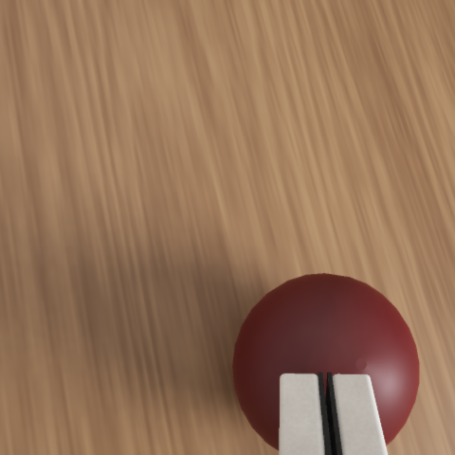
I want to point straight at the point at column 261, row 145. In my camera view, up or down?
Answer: Up.
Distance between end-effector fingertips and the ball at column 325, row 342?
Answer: 20 millimetres.
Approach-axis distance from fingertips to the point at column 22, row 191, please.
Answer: 78 millimetres.
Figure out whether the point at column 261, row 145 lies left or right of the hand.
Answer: Left.
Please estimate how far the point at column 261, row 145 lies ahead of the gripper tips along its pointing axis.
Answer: 112 millimetres.
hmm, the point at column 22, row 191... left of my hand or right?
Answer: Left.
